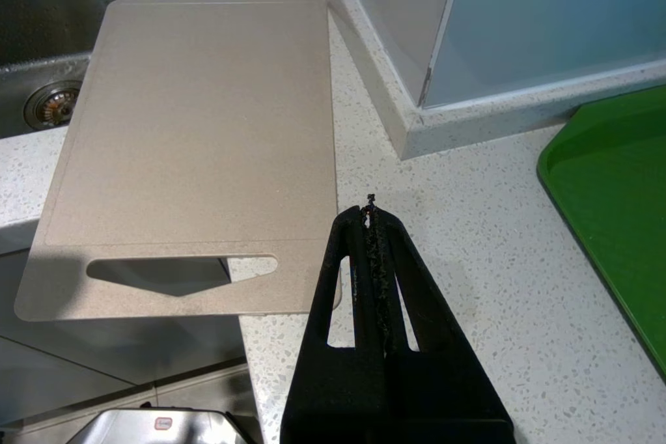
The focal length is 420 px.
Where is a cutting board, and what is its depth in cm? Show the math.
Location: (196, 174)
Edge pixels: (59, 161), (334, 160)
Size in pixels = sqrt((334 - 59)^2 + (161 - 160)^2) = 275 px
Real size ≈ 24.6 cm
Depth = focal length * real size / size in pixels = 420 * 24.6 / 275 = 37.6 cm
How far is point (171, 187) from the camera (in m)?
0.364
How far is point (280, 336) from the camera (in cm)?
29.9
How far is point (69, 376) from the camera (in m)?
0.751
